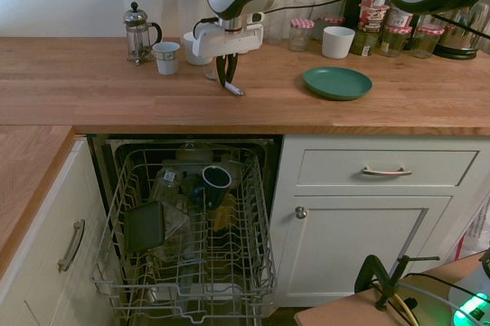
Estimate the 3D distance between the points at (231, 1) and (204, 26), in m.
0.176
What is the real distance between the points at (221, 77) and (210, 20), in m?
0.164
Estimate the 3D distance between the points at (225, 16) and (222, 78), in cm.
25.2
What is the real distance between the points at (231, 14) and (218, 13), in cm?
3.1
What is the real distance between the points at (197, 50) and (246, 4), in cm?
20.8
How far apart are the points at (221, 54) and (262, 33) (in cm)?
12.5
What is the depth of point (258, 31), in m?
0.951
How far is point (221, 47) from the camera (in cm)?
93.0
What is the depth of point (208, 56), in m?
0.929
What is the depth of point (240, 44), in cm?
95.2
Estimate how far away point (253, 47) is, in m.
0.977
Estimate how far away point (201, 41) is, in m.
0.895
